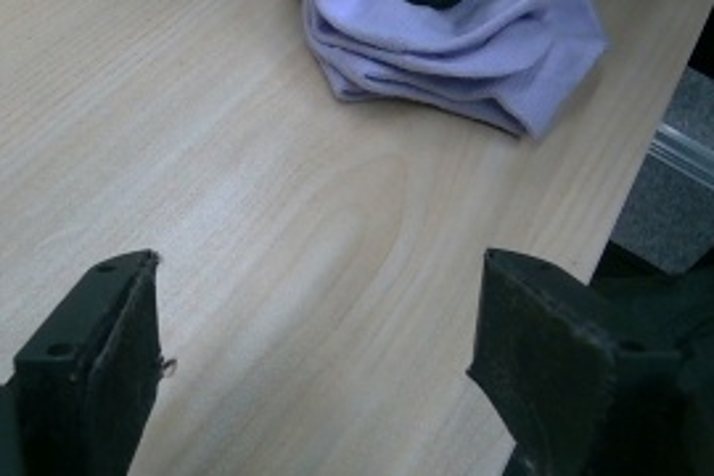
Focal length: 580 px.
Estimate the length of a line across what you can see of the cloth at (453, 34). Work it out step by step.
Real size ≈ 9.6 cm
Endpoints: (305, 34), (601, 34)
Size in the image = 601 - 305 = 296 px
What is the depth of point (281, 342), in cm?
13.7
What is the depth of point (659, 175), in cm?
109.4
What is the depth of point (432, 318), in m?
0.146
